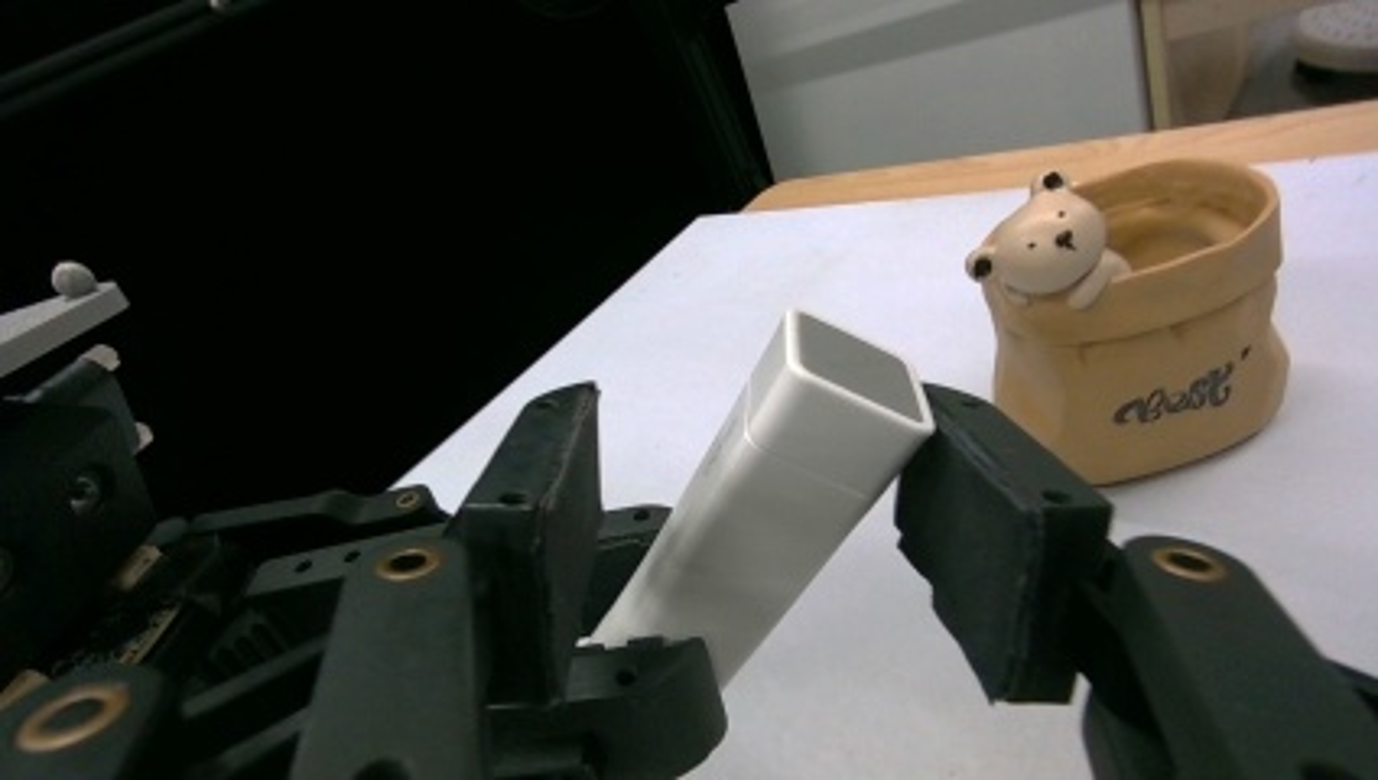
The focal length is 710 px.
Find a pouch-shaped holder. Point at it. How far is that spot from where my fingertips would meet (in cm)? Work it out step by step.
Where the fingertips would meet: pixel (743, 430), depth ≈ 11.2 cm
Pouch-shaped holder: pixel (1142, 378), depth ≈ 20.1 cm
Ahead = object depth − fingertip depth = 20.1 − 11.2 = 8.9 cm
Right of the fingertips ≈ 12.1 cm
Down from the fingertips ≈ -1.0 cm
Straight-line distance = √(ahead² + right² + down²) = √(8.9² + 12.1² + (-1.0)²) = 15.1 cm
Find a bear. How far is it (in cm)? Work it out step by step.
Position in the image: (1044, 255)
Edges: (1010, 218), (1093, 301)
Size in pixels = √((1093 − 1010)² + (301 − 218)²) = 117 px
Actual size ≈ 3.1 cm
Distance from the camera = focal length × actual size / size in pixels = 710 × 3.1 / 117 = 18.8 cm
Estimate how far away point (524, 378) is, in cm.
51.3
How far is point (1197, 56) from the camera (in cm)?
129.6
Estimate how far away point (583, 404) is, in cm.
8.9
